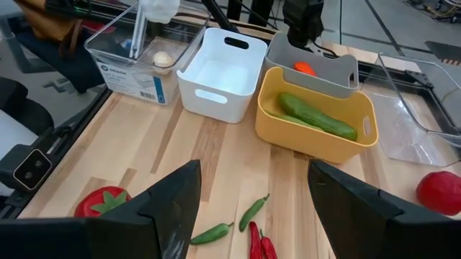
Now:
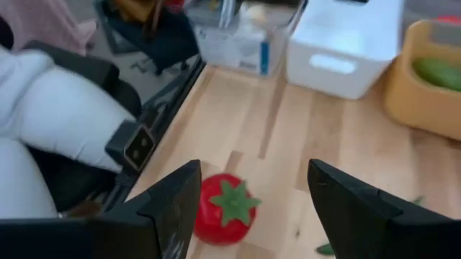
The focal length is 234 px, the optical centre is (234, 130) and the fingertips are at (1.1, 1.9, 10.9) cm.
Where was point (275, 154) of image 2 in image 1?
[165, 169]
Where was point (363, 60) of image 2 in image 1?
[231, 94]
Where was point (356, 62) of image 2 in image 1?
[227, 95]
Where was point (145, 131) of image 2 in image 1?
[41, 153]
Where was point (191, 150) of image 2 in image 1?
[89, 169]
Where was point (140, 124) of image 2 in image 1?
[33, 148]
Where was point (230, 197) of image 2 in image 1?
[110, 204]
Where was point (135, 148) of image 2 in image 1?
[29, 170]
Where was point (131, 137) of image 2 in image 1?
[23, 160]
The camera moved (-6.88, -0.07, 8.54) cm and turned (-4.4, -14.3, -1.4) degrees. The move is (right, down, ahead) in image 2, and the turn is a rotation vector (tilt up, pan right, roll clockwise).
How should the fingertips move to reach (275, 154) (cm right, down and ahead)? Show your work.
Match in image 1: (165, 169)
Lens distortion: small
Without the rotation = (165, 169) rotated by (4.4, 14.3, 1.4) degrees = (225, 149)
Shift in x = 225 - 275 = -50 px
Pixels from centre = 225 - 234 = -9 px
Depth = (focal length * move right - pixels from centre * move ahead) / shift = (234 * (-6.88) - (-9) * 8.54) / (-50) = (-1609.92 - (-76.86)) / (-50) = -1533.06 / (-50) = 30.7 cm
Right of the camera = (x - centre x) * depth / focal length = (275 - 234) * 30.7 / 234 = 5.4 cm
Down from the camera = (y - centre y) * depth / focal length = (154 - 130) * 30.7 / 234 = 3.1 cm
Offset = (right, down, depth) - fingertips = (5.4, 3.1, 30.7) - (1.1, 1.9, 10.9) = (4.3, 1.2, 19.8) cm
Between the fingers? no
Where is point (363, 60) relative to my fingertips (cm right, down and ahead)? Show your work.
Match in image 1: (231, 94)
Lens distortion: small
Without the rotation = (231, 94) rotated by (4.4, 14.3, 1.4) degrees = (292, 75)
Shift in x = 292 - 363 = -71 px
Pixels from centre = 292 - 234 = 58 px
Depth = (focal length * move right - pixels from centre * move ahead) / shift = (234 * (-6.88) - 58 * 8.54) / (-71) = (-1609.92 - 495.32) / (-71) = -2105.24 / (-71) = 29.7 cm
Right of the camera ≈ 16.5 cm
Down from the camera ≈ -9.0 cm
Offset = (right, down, depth) - fingertips = (16.5, -9.0, 29.7) - (1.1, 1.9, 10.9) = (15.4, -10.9, 18.8) cm
Between the fingers? no
